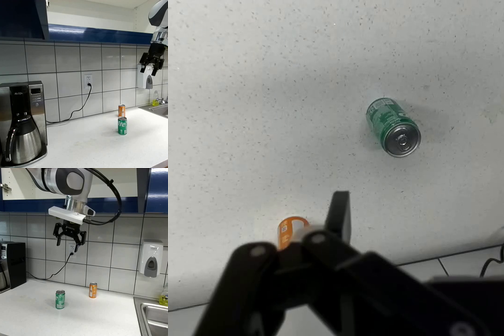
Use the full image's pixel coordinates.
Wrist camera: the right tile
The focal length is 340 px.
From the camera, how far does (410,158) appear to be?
1.972 ft

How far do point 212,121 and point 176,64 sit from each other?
86 mm

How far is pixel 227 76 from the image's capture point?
0.485 metres

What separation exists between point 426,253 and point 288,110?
439 millimetres

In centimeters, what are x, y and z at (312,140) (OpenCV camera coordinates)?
(-3.7, -4.5, 55.3)

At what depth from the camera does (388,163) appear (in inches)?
23.60

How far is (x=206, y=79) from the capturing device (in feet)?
1.585

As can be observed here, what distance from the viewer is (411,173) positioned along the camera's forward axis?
62.0 cm

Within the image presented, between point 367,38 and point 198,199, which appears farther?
point 198,199

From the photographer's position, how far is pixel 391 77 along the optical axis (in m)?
0.520

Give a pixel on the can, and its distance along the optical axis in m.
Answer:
(393, 126), 0.451 m

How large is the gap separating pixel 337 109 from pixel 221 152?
18.7 centimetres

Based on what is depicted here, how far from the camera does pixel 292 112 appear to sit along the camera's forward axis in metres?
0.525

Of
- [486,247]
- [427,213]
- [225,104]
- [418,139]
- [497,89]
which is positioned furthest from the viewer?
[486,247]

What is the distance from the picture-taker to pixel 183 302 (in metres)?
0.680

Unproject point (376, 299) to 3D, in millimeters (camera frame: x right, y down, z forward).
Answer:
(10, 31, 80)

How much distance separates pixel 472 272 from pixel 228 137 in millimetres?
553

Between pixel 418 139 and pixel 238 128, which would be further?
pixel 238 128
